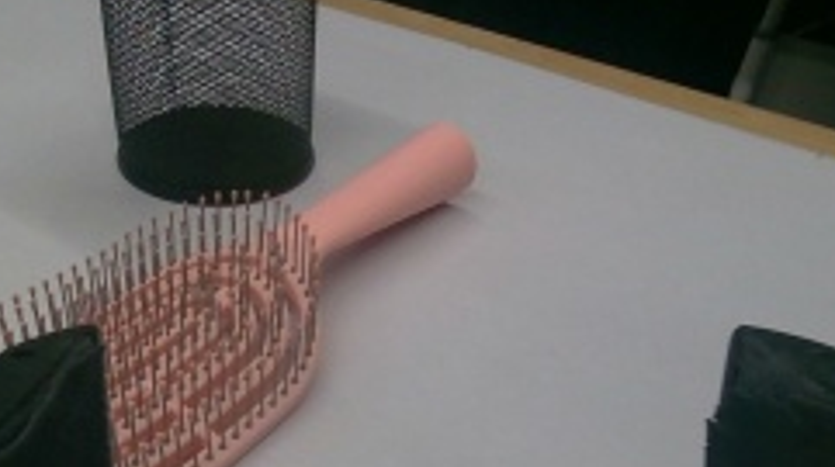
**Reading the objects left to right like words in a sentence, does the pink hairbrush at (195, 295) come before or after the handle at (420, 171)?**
before

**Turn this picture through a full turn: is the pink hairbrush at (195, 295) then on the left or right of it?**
left

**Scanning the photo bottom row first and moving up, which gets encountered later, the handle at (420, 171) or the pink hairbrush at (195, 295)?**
the handle

